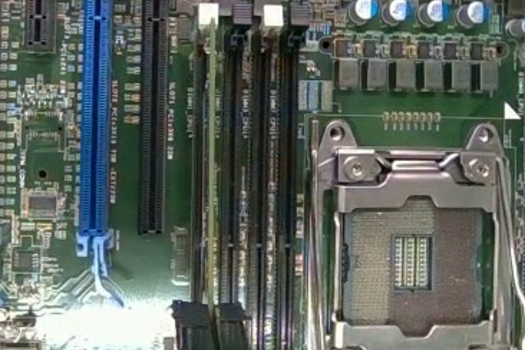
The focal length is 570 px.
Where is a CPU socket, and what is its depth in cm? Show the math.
Pixel: (415, 253)
Edges: (312, 259), (517, 263)
Span in pixels = sqrt((517 - 312)^2 + (263 - 259)^2) = 205 px
Actual span ≈ 7.7 cm
Distance = focal length * actual span / span in pixels = 570 * 7.7 / 205 = 21.4 cm
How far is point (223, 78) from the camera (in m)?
0.207
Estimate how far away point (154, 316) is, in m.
0.206
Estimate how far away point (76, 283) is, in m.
0.205
